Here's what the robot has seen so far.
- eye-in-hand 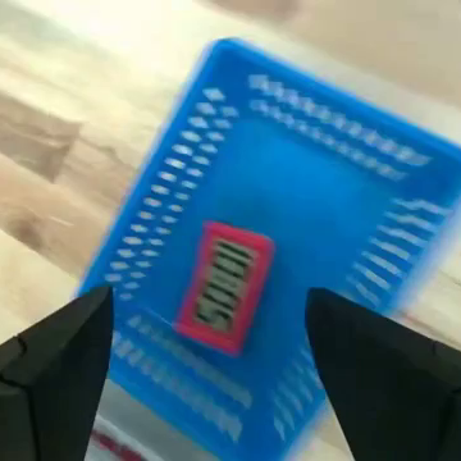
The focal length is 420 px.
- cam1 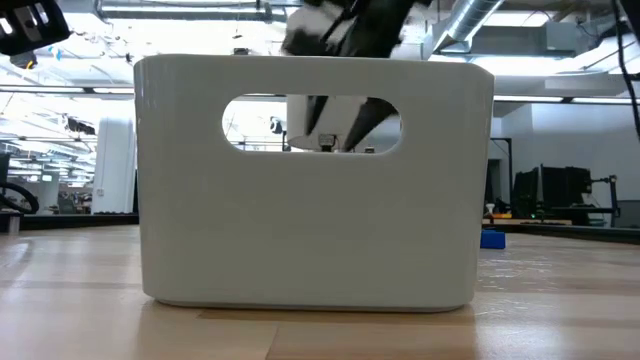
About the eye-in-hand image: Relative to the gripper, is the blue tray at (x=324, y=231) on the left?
no
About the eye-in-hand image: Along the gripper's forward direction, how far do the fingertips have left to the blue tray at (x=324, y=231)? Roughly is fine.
About 4 in along the axis.
